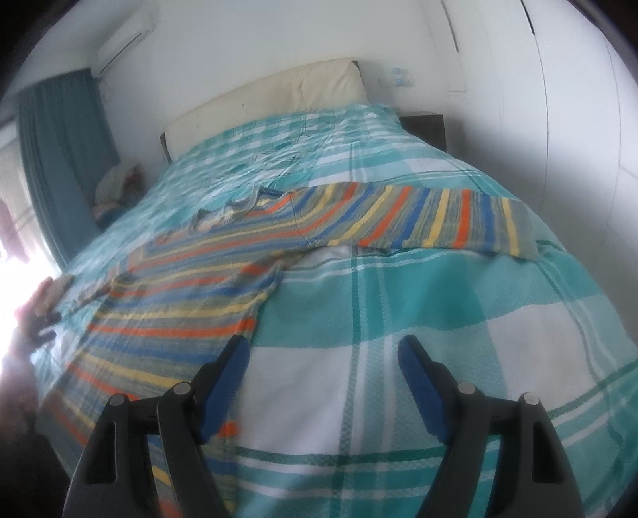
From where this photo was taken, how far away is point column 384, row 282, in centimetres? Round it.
19
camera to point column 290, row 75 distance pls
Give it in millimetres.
1264
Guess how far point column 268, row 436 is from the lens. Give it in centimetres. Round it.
12
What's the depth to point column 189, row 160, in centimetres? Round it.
147
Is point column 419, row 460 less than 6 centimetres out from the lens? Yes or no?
No.
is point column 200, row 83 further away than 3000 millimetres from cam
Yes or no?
No.
